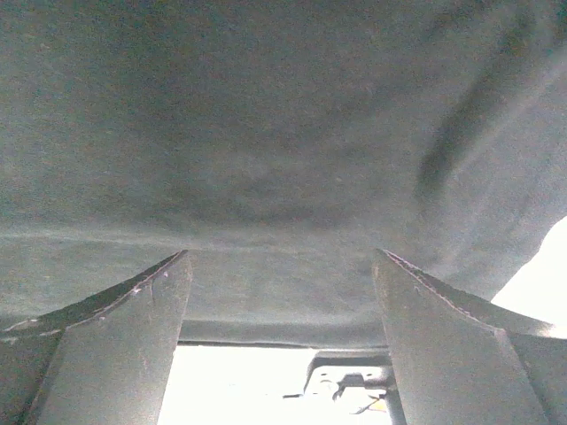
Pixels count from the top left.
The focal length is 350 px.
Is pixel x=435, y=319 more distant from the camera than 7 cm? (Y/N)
Y
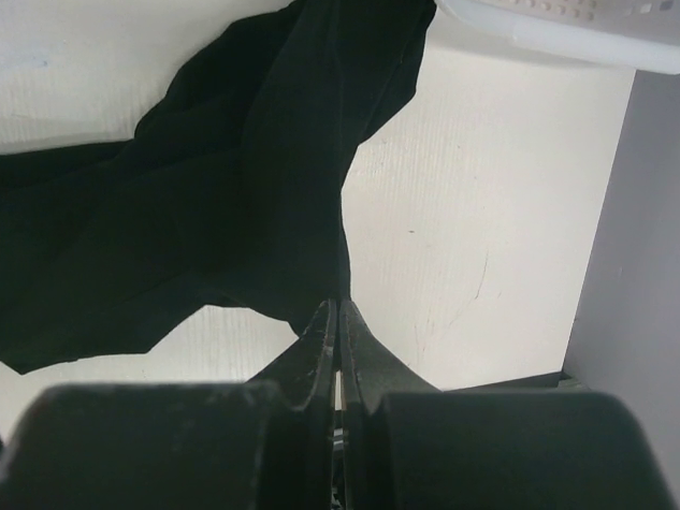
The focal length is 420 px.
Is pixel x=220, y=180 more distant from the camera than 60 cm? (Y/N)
N
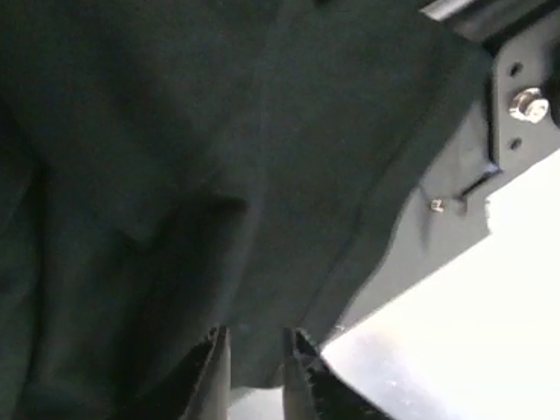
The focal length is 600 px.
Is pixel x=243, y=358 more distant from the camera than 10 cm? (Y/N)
Y
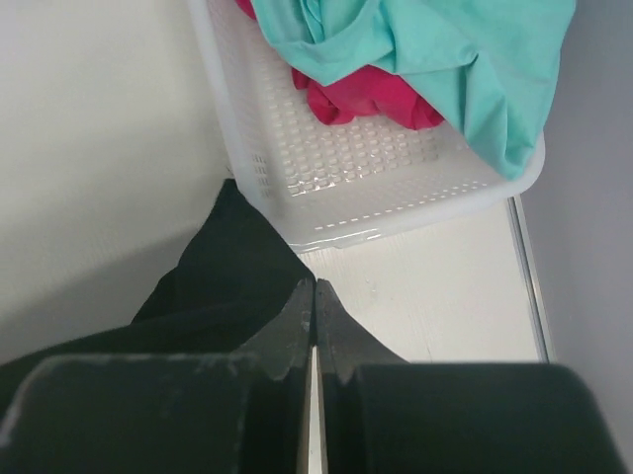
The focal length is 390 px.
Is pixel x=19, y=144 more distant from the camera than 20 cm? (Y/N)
Y
